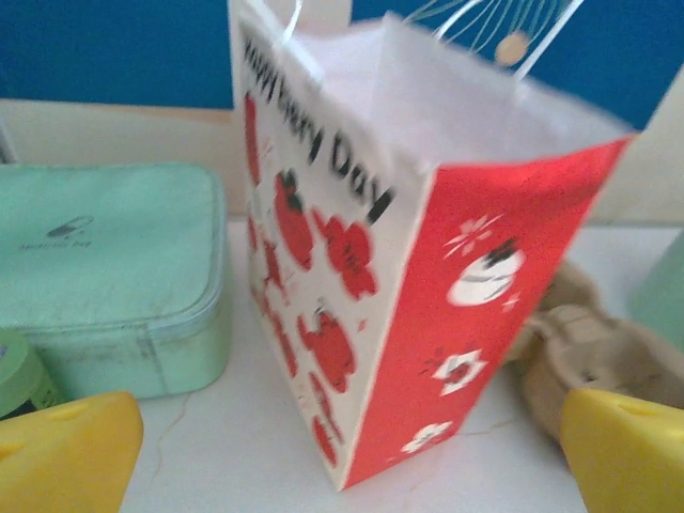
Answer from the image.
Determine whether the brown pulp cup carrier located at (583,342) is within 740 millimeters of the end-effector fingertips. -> Yes.
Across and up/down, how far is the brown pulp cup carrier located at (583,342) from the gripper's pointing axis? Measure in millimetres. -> Right by 182 millimeters and down by 127 millimeters.
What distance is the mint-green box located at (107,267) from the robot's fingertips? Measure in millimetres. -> 291 millimeters.
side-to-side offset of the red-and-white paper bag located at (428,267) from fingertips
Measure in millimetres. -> Right by 31 millimeters.
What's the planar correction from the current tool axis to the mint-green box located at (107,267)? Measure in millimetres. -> Left by 183 millimeters and down by 74 millimeters.
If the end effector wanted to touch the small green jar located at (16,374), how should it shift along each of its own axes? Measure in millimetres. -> Left by 189 millimeters, down by 93 millimeters and forward by 115 millimeters.
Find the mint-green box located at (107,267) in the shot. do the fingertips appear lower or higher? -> Lower.
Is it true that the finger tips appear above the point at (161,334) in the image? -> No.
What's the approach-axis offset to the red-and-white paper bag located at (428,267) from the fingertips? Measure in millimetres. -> 78 millimeters.
